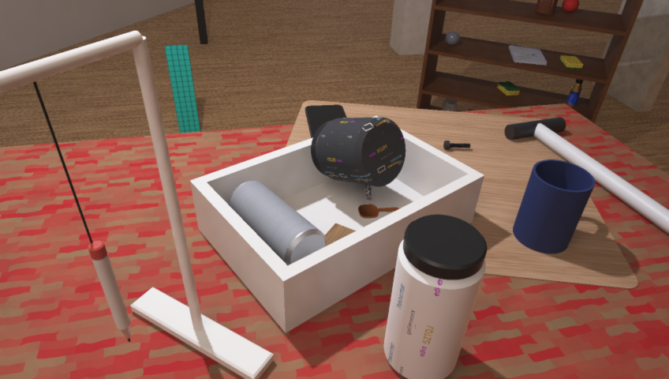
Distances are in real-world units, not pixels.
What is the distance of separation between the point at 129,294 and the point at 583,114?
2.158 m

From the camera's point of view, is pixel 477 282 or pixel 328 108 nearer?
pixel 477 282

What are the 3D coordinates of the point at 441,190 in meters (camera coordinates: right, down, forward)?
(0.127, 0.001, 0.553)

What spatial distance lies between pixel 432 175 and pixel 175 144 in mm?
420

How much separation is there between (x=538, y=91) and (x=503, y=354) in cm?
214.3

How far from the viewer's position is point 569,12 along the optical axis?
2.017 m

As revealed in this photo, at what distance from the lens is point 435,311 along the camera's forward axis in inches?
14.57

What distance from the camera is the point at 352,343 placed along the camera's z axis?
465 millimetres

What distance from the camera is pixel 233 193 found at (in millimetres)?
561

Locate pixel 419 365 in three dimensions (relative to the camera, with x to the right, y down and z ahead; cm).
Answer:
(7.5, 15.6, 41.3)

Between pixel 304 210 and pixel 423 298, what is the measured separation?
29.1 cm

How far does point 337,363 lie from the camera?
1.462ft

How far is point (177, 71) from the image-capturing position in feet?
6.734

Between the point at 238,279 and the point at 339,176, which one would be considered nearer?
the point at 238,279

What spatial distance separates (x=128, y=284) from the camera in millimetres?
517

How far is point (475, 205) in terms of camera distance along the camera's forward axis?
609 millimetres

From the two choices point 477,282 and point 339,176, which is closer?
point 477,282
